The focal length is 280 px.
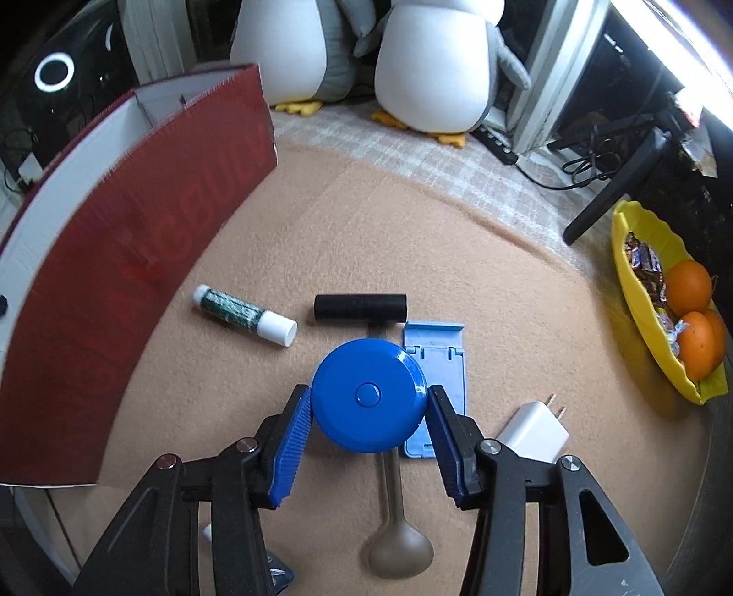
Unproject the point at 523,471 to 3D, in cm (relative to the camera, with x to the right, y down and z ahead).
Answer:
(4.3, 4.2, 6.1)

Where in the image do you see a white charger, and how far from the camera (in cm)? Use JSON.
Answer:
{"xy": [534, 431], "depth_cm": 12.8}

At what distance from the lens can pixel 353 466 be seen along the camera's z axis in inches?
5.45

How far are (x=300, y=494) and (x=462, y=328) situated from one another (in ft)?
0.440

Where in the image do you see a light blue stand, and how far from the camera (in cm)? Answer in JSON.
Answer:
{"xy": [438, 367], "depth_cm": 15.7}

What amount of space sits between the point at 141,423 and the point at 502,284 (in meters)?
0.267

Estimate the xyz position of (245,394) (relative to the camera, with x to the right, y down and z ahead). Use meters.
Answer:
(-0.070, 0.043, 0.148)

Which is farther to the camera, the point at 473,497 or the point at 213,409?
the point at 213,409

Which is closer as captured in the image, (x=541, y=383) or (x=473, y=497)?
(x=473, y=497)

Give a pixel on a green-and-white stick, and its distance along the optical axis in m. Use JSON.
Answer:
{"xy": [243, 314], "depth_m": 0.150}

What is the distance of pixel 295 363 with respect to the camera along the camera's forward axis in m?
0.157

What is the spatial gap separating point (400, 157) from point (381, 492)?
26.3 centimetres

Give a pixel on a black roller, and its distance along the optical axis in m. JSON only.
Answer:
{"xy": [360, 307], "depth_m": 0.157}

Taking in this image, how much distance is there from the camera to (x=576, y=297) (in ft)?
0.615

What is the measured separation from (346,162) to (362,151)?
25mm

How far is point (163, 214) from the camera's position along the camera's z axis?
0.417 ft

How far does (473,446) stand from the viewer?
7.5cm

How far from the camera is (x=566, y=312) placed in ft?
0.594

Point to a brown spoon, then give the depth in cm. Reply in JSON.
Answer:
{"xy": [399, 546], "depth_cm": 11.7}

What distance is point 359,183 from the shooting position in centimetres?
21.2

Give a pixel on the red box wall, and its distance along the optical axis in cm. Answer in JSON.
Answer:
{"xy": [128, 275], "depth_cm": 11.9}

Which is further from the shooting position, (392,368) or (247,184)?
(247,184)

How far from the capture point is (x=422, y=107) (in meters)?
0.210
